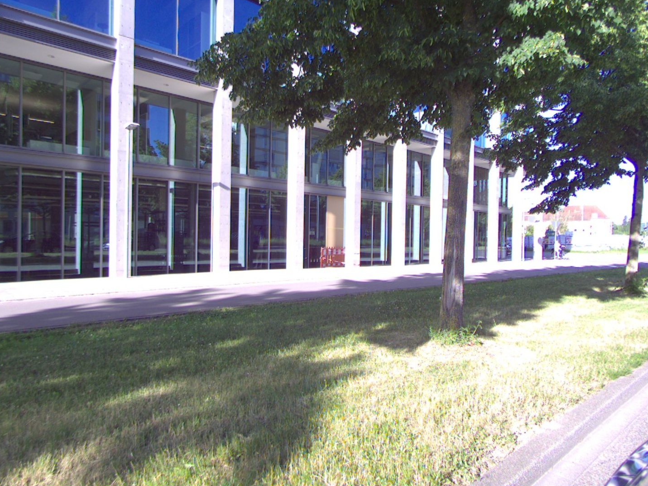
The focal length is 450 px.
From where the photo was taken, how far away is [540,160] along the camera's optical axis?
47.8 ft

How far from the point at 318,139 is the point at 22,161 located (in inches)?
393

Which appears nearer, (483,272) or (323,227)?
(483,272)

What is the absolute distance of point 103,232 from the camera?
14.8 m

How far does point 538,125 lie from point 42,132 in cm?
2326

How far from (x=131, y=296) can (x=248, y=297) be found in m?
2.67

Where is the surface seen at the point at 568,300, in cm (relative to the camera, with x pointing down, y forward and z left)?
(130, 1125, -572)

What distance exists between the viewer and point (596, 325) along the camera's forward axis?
25.5 ft

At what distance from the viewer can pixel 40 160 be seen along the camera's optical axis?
43.6 feet

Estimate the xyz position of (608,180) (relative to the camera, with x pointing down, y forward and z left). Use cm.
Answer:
(-206, 1642, -968)

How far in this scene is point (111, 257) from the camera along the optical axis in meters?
13.6

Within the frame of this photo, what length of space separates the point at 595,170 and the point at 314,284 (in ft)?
29.8

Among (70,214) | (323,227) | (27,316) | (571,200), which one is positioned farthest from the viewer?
(323,227)

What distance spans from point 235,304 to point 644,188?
12130 mm

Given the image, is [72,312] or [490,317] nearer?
[72,312]

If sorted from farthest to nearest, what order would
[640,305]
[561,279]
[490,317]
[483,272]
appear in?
[483,272] → [561,279] → [640,305] → [490,317]

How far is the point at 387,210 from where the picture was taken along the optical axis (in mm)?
29233

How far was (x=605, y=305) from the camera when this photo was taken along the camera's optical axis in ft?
33.7

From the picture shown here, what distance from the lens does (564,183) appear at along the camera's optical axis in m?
14.5

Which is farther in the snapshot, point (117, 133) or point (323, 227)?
point (323, 227)

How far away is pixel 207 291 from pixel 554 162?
1084 cm

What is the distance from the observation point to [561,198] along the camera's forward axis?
49.2 ft

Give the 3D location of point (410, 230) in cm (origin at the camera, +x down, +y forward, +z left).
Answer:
(-72, 2809, -521)
